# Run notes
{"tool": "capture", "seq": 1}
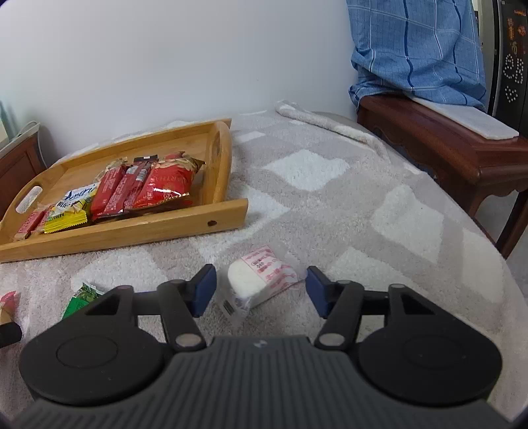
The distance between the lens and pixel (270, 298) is 6.3 in.
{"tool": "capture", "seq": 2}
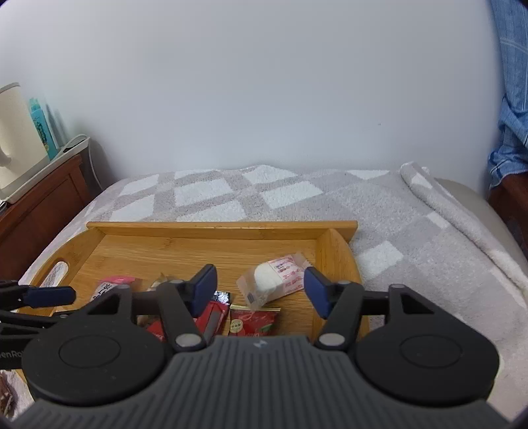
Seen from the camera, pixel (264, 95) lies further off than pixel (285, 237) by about 6.1 in.
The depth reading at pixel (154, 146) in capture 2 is 20.8 in.
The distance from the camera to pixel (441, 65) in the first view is 16.9 in.
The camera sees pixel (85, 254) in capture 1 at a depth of 7.8 in.
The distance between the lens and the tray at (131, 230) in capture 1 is 7.5 in.
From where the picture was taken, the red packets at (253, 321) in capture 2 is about 6.6 in away.
